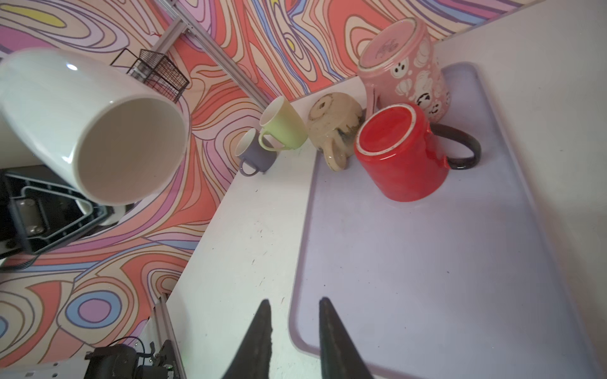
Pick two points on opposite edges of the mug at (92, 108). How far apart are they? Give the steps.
Actual span ≈ 7.4 cm
Endpoints: (54, 172), (117, 69)
Apparent span = √((117 - 54)² + (172 - 69)²) = 121 px
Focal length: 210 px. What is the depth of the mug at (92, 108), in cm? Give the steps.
Depth = focal length · actual span / apparent span = 210 · 7.4 / 121 = 12.8 cm
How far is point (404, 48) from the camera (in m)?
0.240
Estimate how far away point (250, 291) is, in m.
0.402
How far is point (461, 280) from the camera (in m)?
0.201
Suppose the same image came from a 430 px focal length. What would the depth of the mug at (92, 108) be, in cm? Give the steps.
Depth = focal length · actual span / apparent span = 430 · 7.4 / 121 = 26.3 cm
